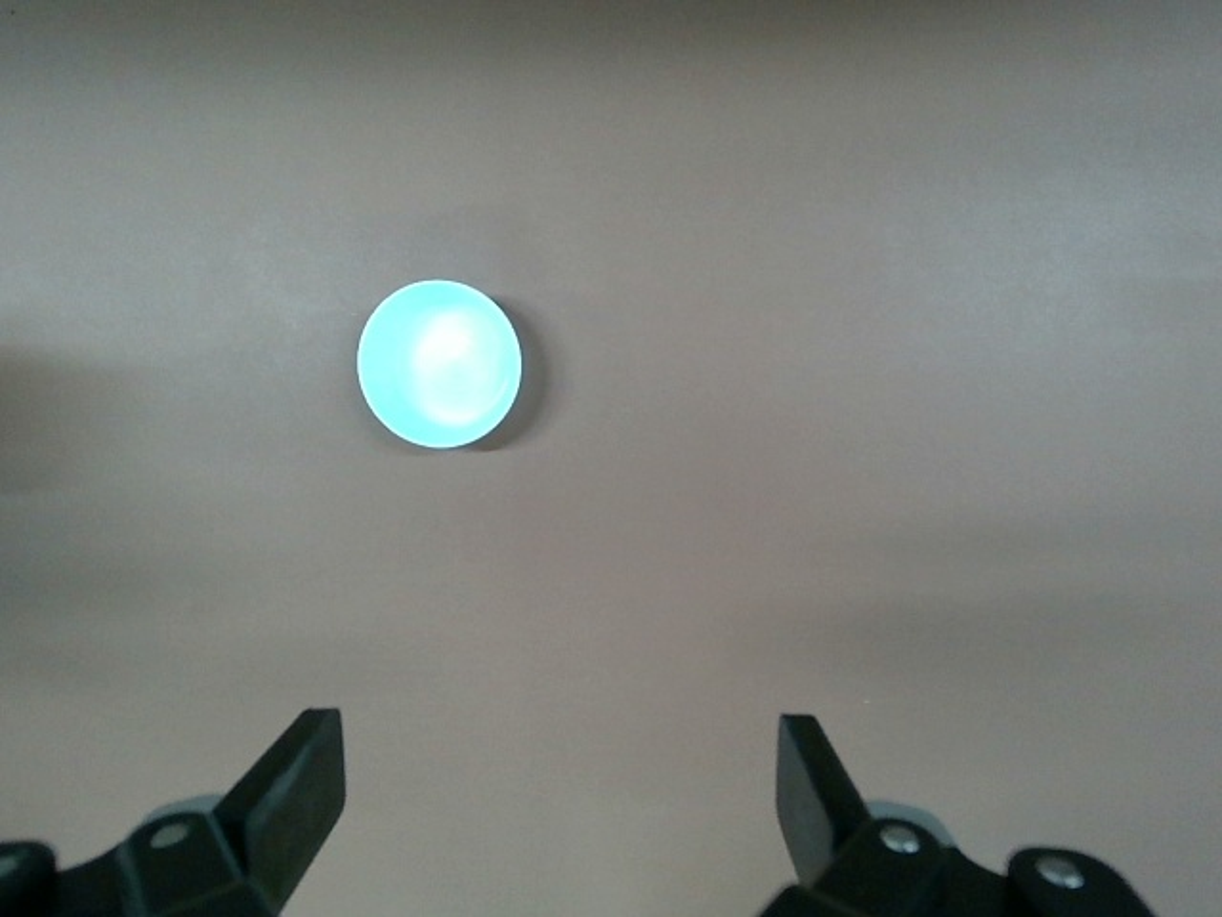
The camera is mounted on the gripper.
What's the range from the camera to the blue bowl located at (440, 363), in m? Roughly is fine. Approx. 0.56 meters
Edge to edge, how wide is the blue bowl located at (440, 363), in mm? Approx. 122 millimeters
